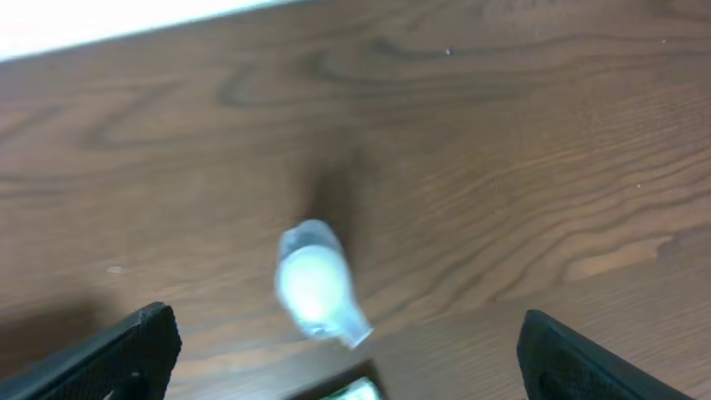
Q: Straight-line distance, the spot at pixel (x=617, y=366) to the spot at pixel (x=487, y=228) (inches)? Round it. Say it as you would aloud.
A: Thirteen inches.
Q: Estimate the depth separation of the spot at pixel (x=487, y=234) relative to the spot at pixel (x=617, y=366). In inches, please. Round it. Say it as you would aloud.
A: Twelve inches.
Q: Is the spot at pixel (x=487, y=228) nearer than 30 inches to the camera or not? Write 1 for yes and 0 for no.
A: 1
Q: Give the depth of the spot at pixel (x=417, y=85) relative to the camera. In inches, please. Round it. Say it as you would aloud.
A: Sixteen inches.
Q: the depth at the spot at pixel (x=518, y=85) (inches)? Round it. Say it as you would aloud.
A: Sixteen inches.
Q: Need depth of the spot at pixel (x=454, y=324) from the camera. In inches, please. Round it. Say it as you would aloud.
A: Fourteen inches.
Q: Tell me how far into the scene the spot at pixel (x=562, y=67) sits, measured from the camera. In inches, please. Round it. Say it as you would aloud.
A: Sixteen inches.
